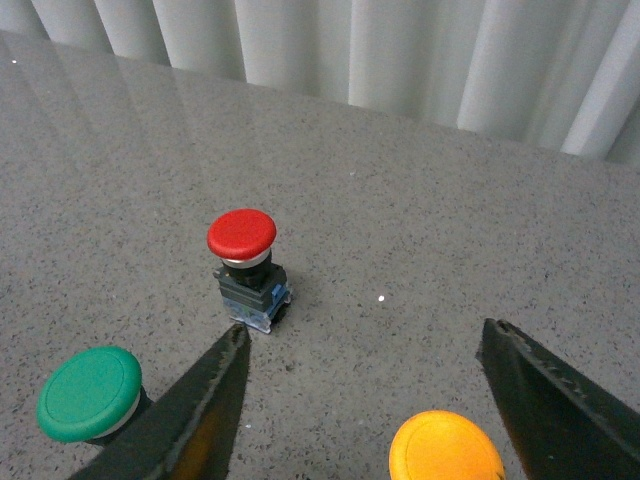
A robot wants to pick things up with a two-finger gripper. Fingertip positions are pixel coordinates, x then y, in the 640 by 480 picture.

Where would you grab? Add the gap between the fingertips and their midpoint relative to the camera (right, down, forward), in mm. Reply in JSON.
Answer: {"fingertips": [[217, 298], [280, 237]], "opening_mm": 62, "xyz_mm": [-44, 13, 252]}

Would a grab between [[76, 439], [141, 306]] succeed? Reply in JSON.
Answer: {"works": false, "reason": "finger_hits_object"}

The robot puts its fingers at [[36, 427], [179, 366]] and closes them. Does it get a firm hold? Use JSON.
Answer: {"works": true}

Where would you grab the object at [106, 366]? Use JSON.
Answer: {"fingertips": [[46, 478], [172, 366]]}

